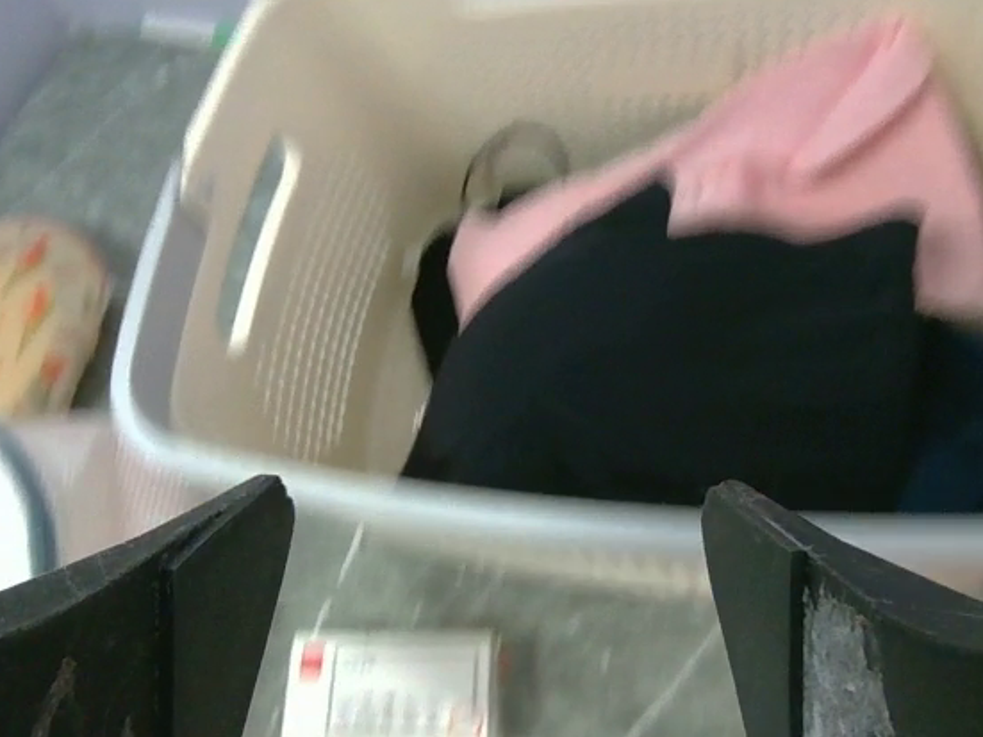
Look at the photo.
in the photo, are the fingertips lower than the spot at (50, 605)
no
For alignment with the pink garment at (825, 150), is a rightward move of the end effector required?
yes
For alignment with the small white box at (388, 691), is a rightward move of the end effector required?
no
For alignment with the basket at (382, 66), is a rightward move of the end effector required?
no
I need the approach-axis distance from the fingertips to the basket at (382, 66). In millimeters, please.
approximately 317 mm
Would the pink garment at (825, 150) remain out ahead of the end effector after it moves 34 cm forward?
no
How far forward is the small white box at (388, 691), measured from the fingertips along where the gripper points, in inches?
approximately 2.2 in
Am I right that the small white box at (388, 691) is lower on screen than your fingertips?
yes
